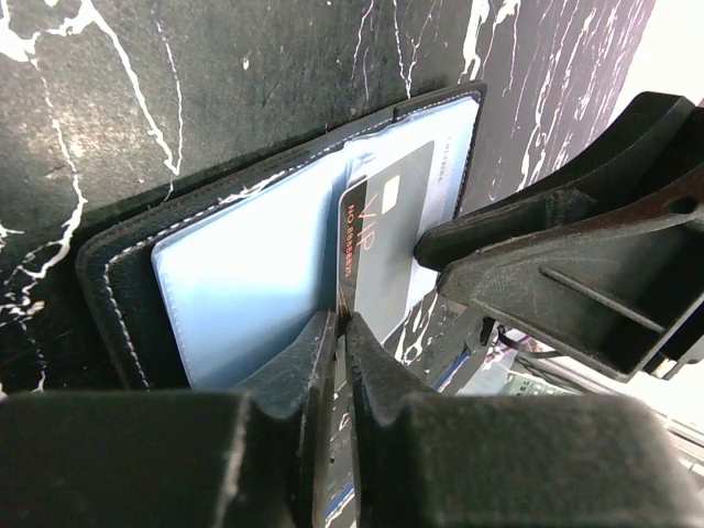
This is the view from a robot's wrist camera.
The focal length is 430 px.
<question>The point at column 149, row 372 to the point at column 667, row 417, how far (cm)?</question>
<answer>roughly 83.7 centimetres</answer>
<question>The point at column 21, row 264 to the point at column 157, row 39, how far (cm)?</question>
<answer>roughly 4.3 centimetres</answer>
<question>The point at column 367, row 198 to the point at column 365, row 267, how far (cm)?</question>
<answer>roughly 2.6 centimetres</answer>
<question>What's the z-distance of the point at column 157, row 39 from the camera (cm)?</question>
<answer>The camera is 7.2 centimetres from the point at column 157, row 39.</answer>
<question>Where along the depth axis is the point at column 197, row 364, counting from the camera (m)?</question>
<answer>The depth is 0.100 metres.</answer>
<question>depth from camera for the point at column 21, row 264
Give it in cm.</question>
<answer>It's 6.8 centimetres away.</answer>
